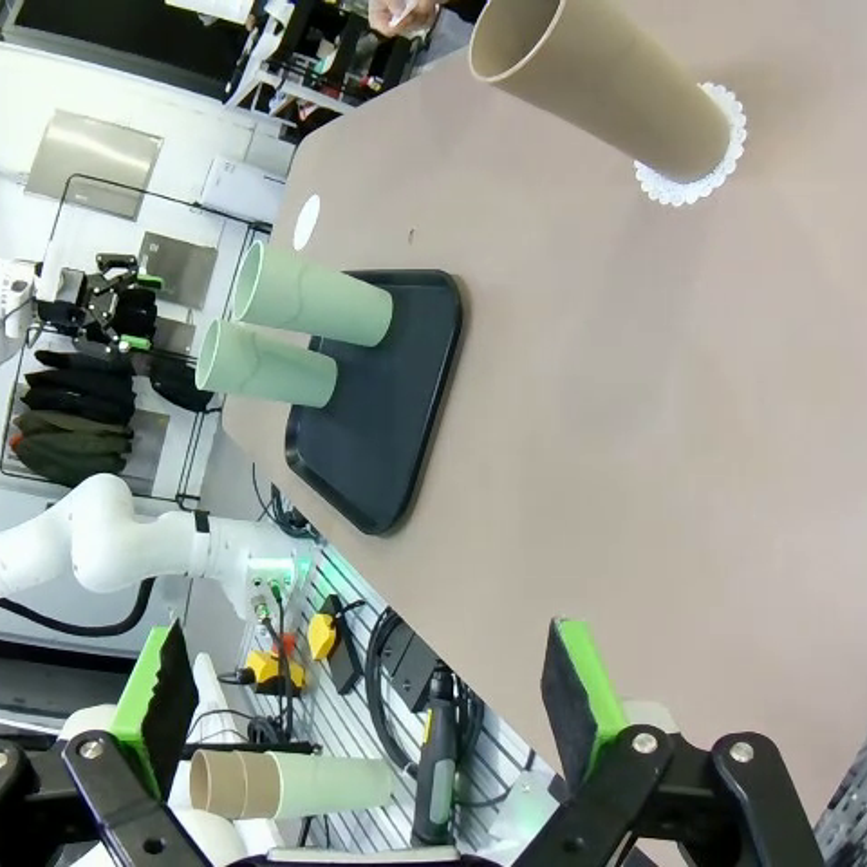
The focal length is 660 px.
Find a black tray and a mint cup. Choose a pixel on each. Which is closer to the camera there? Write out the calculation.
Black tray: at (358, 450), depth ~ 71.1 cm
Mint cup: at (289, 293), depth ~ 63.3 cm
Compare the depths: 63.3 < 71.1
Closer: mint cup
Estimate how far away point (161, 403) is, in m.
4.485
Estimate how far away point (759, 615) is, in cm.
28.5
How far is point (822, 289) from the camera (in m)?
0.275
